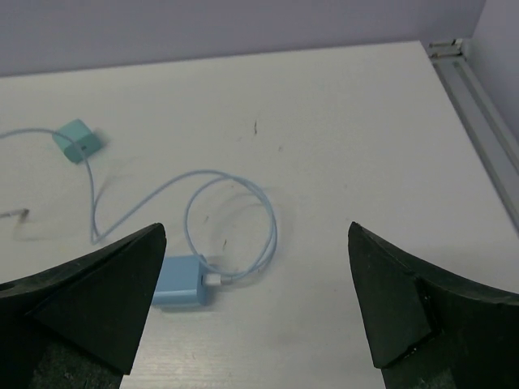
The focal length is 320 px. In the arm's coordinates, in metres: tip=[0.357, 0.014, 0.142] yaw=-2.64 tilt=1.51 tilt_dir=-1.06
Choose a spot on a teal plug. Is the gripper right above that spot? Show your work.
Teal plug: at (76, 130)
Where the gripper would land: (280, 314)
Error right in the image ≈ -0.246 m
Error up in the image ≈ 0.217 m
Image right, in the arm's axes = (cos(yaw), sin(yaw)) = (cos(-2.64), sin(-2.64)) = (-0.877, -0.481)
Image up, in the arm's axes = (-sin(yaw), cos(yaw)) = (0.481, -0.877)
Move = error right × image right + error up × image up = -0.246 × (-0.877, -0.481) + 0.217 × (0.481, -0.877) = (0.320, -0.072) m
Target = tip + move = (0.357, 0.014) + (0.320, -0.072) = (0.677, -0.058) m
Length of the move = √(0.320² + (-0.072)²) = 0.328 m
Lined up (within 0.02 m)? 0.328 ≥ 0.02, so no
